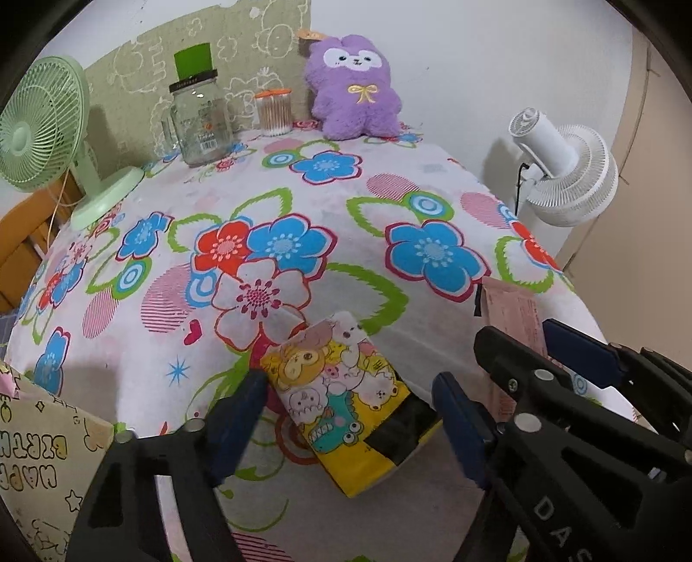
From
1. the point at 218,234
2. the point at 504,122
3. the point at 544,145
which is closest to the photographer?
the point at 218,234

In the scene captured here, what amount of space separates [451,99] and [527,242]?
45.2 cm

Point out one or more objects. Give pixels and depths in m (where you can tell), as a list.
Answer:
- yellow cartoon-printed tissue pack (346, 398): 0.106 m
- cotton swab tub (273, 113): 0.333 m
- flowered tablecloth (268, 182): 0.261 m
- green fan (39, 130)
- pink packet (515, 320): 0.117 m
- white fan (562, 173)

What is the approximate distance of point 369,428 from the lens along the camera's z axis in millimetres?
98

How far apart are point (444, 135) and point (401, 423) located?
0.628 meters

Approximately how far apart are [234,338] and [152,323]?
7.3cm

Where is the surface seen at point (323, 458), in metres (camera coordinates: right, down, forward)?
(-0.010, 0.062, 0.093)

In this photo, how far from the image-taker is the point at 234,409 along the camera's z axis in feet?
0.255

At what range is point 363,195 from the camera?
0.784ft

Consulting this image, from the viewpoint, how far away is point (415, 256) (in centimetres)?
19.0

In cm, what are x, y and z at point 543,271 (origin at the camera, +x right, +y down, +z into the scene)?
(16.8, -2.6, 18.5)

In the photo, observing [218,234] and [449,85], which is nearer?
[218,234]

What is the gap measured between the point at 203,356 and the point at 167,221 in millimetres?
183

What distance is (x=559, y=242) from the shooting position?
914 mm

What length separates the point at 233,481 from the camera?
10.1 centimetres

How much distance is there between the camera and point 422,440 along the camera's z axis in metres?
0.096

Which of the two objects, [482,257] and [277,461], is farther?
[482,257]

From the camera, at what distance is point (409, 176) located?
0.267m
